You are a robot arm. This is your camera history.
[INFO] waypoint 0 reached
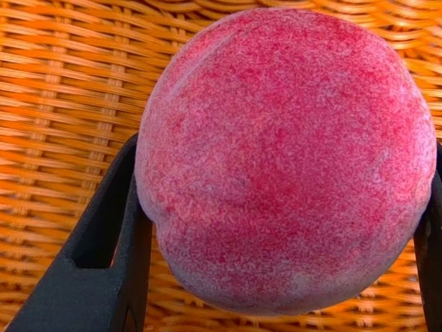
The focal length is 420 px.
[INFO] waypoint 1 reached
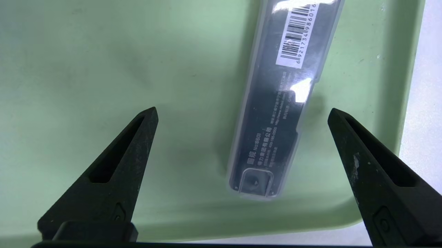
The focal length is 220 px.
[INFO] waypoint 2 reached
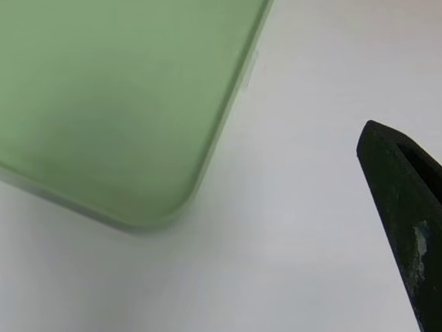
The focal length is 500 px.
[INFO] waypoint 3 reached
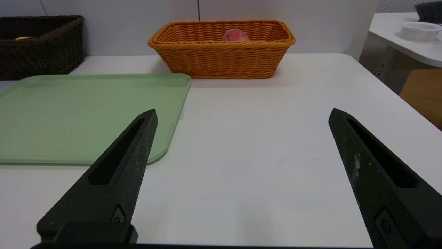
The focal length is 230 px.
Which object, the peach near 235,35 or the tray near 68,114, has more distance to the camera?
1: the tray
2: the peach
2: the peach
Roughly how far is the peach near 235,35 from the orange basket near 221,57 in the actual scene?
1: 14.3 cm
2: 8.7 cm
2: 8.7 cm
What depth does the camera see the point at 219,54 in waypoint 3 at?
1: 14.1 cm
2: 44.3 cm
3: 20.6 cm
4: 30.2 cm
2: 44.3 cm
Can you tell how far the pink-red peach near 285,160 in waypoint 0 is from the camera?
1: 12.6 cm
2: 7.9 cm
2: 7.9 cm
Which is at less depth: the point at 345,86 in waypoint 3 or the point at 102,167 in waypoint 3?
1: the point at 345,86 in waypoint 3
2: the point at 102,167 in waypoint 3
2: the point at 102,167 in waypoint 3
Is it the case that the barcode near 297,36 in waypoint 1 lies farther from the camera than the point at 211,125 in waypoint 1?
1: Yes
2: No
2: No
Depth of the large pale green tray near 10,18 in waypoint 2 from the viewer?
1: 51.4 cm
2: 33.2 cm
2: 33.2 cm
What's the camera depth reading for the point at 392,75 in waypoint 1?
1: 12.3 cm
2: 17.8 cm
1: 12.3 cm
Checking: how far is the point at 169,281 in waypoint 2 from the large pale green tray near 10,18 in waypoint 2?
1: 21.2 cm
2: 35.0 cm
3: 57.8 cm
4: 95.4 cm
1: 21.2 cm
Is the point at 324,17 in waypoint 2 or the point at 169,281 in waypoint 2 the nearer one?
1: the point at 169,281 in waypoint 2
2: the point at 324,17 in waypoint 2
1: the point at 169,281 in waypoint 2
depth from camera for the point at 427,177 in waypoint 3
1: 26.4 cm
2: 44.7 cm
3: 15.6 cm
1: 26.4 cm
